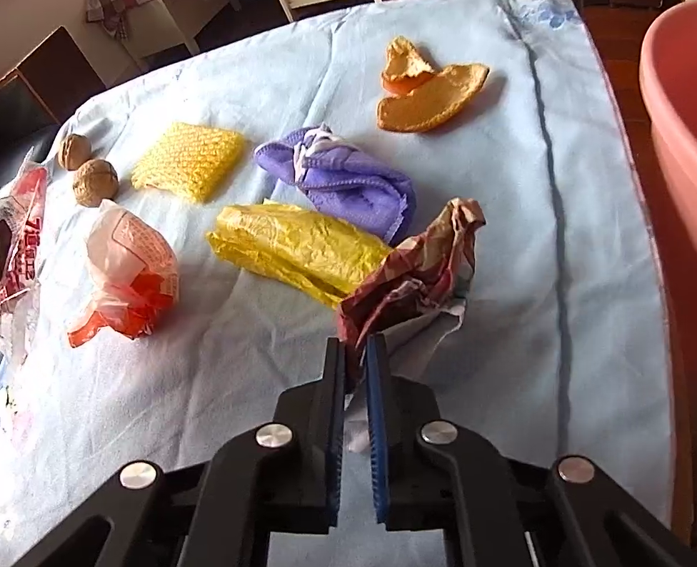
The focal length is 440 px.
depth to pixel (678, 242) - 15.7 cm
true distance pixel (525, 483) to pixel (258, 229) - 14.8 cm
pixel (116, 274) depth value - 18.8 cm
pixel (27, 28) minus pixel (258, 229) depth - 100.5 cm
estimated depth of pixel (88, 195) - 27.4 cm
